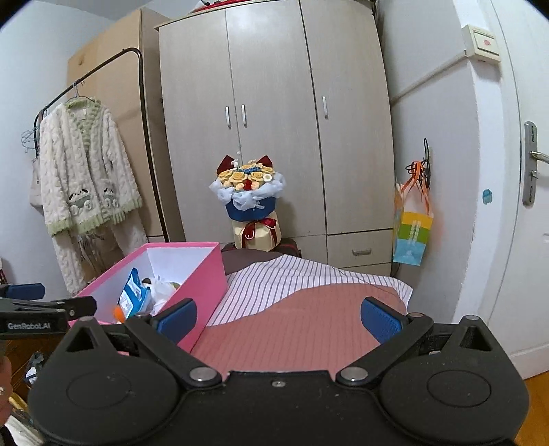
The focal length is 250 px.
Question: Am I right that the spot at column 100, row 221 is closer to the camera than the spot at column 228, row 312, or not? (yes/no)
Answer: No

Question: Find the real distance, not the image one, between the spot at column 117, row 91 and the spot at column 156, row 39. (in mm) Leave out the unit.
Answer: 411

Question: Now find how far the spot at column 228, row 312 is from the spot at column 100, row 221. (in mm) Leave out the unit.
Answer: 936

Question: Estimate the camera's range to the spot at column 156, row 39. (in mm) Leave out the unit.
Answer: 1060

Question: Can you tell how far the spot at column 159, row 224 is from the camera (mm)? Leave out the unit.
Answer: 1366

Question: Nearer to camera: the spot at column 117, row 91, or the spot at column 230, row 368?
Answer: spot at column 230, row 368

